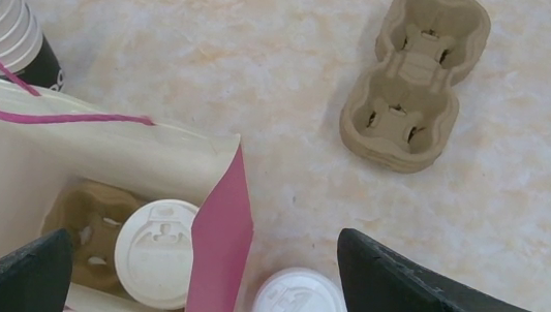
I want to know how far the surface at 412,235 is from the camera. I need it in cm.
The depth is 50.3cm.

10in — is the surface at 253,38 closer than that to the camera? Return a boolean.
false

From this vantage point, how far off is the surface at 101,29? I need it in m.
Somewhere near 0.592m.

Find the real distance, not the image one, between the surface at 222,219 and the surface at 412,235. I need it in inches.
I'd say 11.6in.

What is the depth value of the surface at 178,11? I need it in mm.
Maybe 605mm.

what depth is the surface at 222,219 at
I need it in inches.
The camera is 10.8in from the surface at 222,219.

